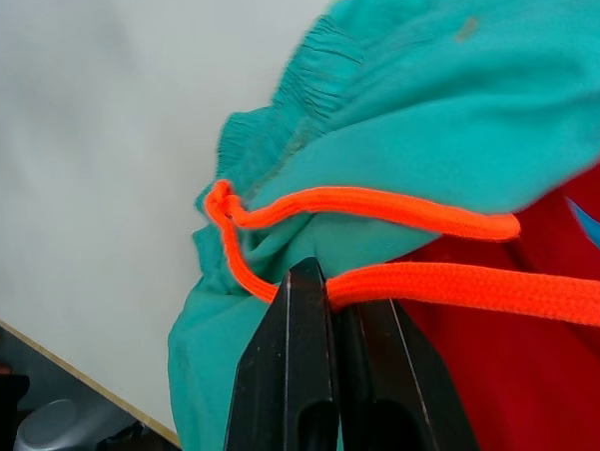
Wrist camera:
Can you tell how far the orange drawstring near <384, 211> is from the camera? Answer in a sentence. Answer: It's roughly 8.1 centimetres from the lens.
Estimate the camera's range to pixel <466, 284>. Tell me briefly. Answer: Somewhere near 6.5 centimetres.
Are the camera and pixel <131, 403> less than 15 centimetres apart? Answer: No.
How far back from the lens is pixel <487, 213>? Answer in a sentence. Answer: The depth is 7.9 centimetres.
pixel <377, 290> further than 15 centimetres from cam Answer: No.
